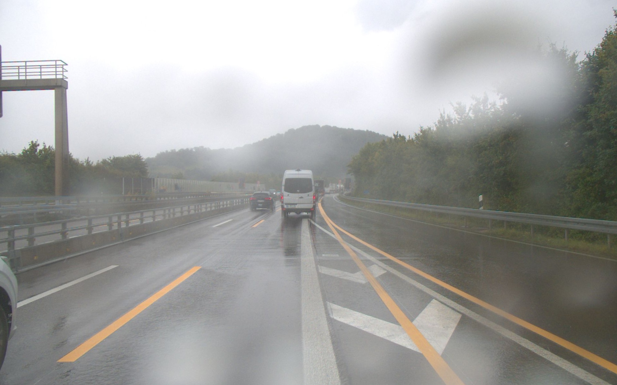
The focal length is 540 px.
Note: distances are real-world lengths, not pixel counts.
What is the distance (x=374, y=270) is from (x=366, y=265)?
20.1 inches

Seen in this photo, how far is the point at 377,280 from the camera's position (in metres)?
9.56

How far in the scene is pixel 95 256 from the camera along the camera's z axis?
1356cm

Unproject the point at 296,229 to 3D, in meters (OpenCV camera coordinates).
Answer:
(-0.63, 1.96, 29.93)

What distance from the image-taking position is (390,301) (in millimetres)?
7656

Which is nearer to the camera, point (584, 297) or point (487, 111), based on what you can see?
point (584, 297)

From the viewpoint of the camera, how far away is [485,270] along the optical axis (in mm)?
22139

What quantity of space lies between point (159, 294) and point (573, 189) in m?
18.3

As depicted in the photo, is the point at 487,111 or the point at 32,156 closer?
the point at 487,111

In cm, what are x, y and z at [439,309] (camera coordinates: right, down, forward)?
(171, 145, 705)

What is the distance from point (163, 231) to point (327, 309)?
13.9 metres

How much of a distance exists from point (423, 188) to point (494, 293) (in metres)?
36.3

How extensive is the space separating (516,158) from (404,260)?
1645cm

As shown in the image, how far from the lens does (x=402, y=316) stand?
6.63 meters

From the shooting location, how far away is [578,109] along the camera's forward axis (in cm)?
2041

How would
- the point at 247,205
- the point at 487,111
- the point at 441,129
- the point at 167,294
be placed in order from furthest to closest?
1. the point at 247,205
2. the point at 441,129
3. the point at 487,111
4. the point at 167,294

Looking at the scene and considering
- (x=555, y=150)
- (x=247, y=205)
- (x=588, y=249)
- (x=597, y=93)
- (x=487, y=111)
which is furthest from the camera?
(x=247, y=205)

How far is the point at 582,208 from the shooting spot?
68.4 feet

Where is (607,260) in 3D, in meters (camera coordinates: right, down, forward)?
(7.83, 1.70, 14.14)

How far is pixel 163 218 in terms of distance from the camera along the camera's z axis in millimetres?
21047

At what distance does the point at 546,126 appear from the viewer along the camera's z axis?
24185mm

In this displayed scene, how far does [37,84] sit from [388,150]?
37328 millimetres

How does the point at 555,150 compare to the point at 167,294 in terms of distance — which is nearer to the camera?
the point at 167,294
